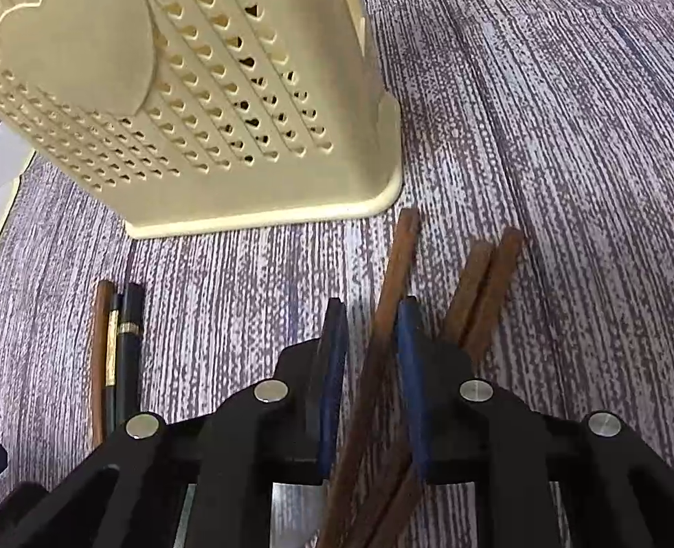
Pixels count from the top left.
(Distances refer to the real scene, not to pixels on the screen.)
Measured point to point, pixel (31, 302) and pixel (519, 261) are 0.241 m apart.
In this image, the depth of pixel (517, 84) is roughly 0.150 m.
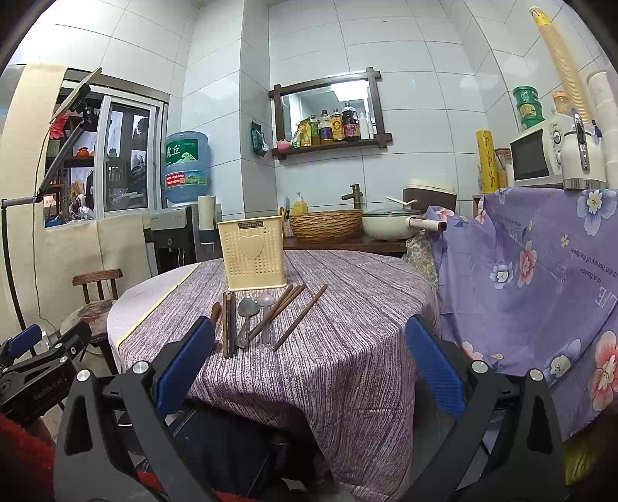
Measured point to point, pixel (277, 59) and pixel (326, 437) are 2.011 m apart.
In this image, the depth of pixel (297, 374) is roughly 0.219 m.
